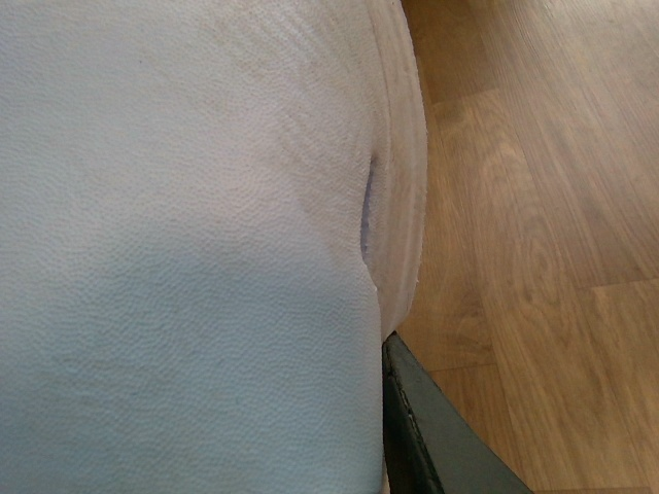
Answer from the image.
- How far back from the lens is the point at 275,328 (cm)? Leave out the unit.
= 6.2
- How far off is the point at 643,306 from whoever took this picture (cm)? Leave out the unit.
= 38.2
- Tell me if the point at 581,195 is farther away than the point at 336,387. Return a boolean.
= True
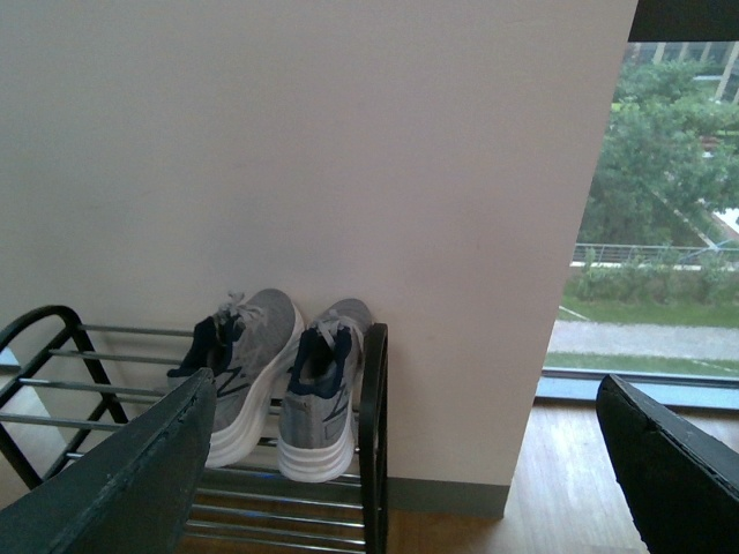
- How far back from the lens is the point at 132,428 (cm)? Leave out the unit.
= 7.8
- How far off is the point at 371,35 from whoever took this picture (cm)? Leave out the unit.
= 47.6
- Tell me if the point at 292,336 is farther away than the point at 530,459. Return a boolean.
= False
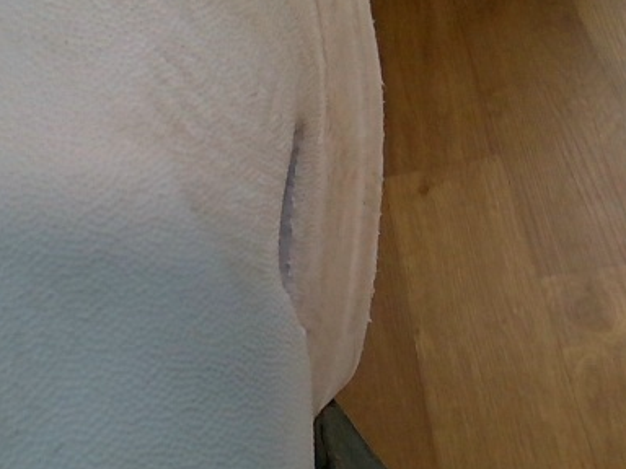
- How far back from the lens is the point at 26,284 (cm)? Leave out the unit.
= 5.8
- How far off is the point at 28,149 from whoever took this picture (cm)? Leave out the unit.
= 6.0
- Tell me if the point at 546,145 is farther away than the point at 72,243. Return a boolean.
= True
